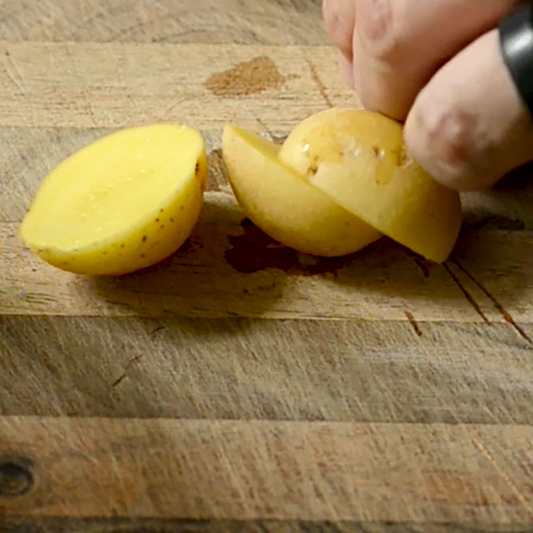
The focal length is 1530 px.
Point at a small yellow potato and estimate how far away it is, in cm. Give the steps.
Location: (119, 203)
Endpoints: (31, 249), (205, 153)
Span in the image = √((205 − 31)² + (249 − 153)²) = 199 px
Physical span ≈ 4.5 cm
Distance from the camera = focal length × physical span ÷ span in the image = 1530 × 4.5 ÷ 199 = 34.6 cm
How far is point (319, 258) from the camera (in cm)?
35.6
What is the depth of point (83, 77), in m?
0.395
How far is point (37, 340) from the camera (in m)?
0.341
